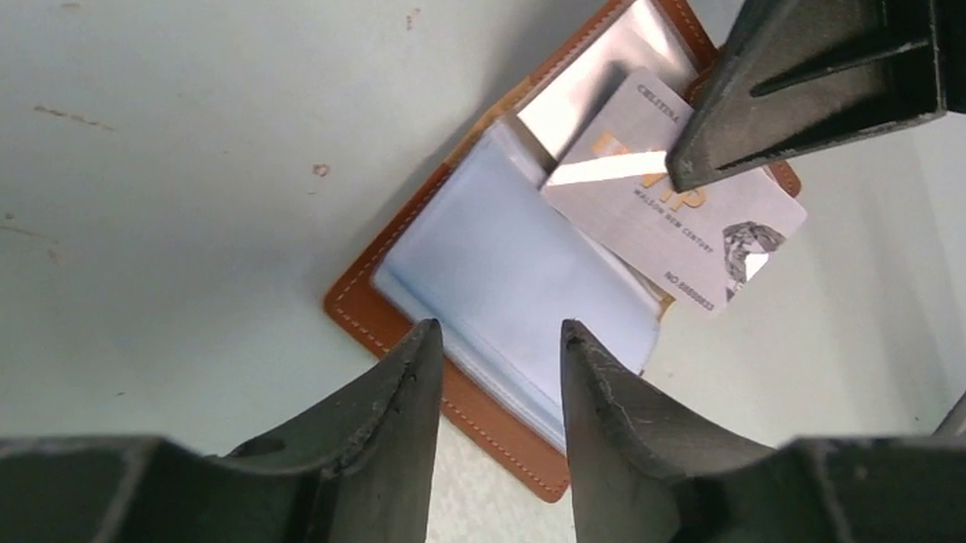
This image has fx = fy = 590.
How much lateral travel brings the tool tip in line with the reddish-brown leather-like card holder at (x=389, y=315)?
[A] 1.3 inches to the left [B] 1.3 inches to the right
A
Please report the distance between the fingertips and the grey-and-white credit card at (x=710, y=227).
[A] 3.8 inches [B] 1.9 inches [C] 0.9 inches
A
